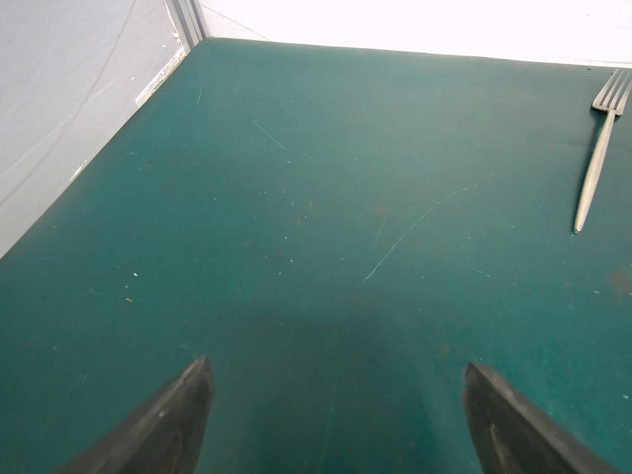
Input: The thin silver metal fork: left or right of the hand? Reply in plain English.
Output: The lateral correction needed for the thin silver metal fork is to the right.
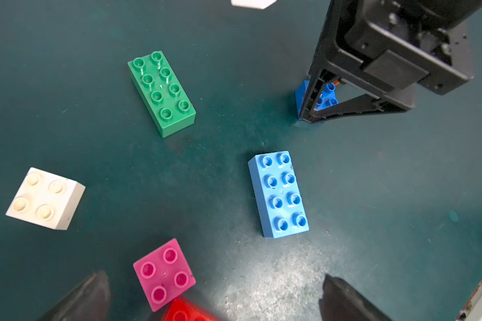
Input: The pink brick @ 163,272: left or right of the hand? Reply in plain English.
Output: The lateral correction needed for the pink brick @ 163,272 is to the left.
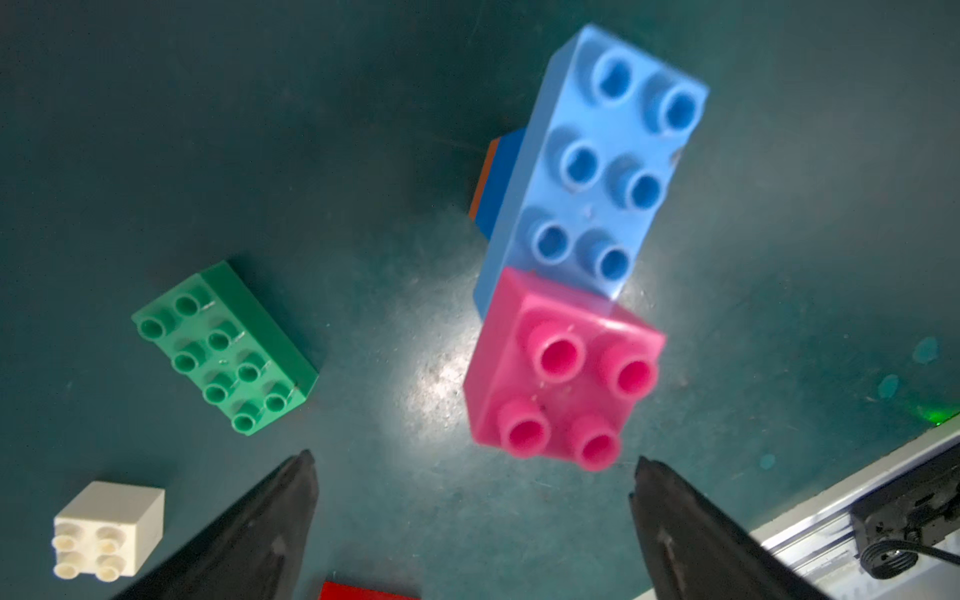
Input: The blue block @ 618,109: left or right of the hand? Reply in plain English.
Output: The lateral correction needed for the blue block @ 618,109 is to the right.
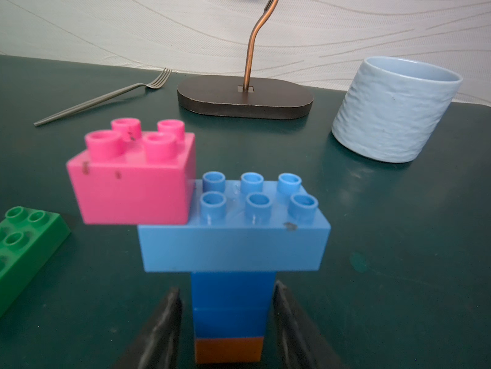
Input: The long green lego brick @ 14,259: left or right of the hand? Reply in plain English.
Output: The lateral correction needed for the long green lego brick @ 14,259 is to the left.
